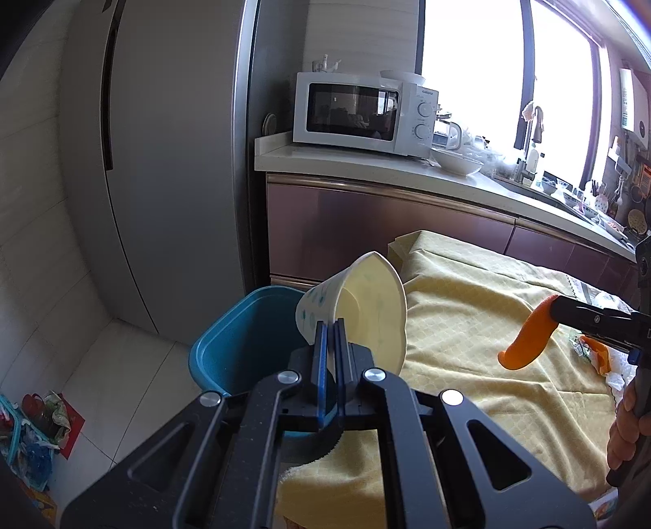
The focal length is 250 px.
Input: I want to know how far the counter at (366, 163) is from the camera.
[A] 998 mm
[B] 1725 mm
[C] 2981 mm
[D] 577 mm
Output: D
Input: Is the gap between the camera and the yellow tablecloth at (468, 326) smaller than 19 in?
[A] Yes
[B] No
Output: A
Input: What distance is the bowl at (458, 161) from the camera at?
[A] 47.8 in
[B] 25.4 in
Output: B
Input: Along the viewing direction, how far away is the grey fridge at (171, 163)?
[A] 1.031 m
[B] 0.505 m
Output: B
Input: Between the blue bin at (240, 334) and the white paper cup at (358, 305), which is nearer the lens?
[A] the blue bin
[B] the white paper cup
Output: B
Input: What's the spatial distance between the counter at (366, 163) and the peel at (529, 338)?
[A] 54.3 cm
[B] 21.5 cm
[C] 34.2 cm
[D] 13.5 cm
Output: A
